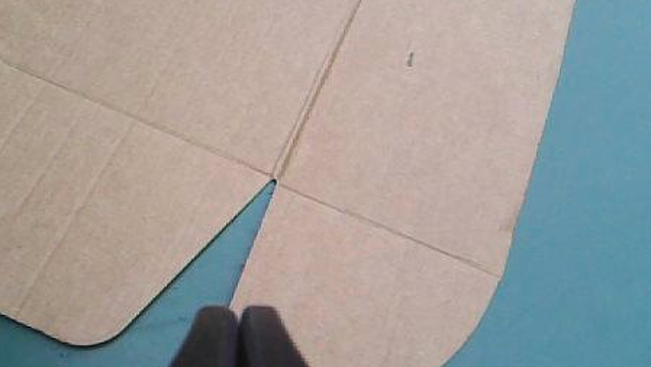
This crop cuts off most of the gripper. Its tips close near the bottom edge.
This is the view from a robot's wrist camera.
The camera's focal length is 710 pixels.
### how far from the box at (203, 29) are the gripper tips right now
0.20 meters from the fingertips.

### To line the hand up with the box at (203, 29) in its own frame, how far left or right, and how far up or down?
The gripper should go 0.01 meters left and 0.02 meters up.

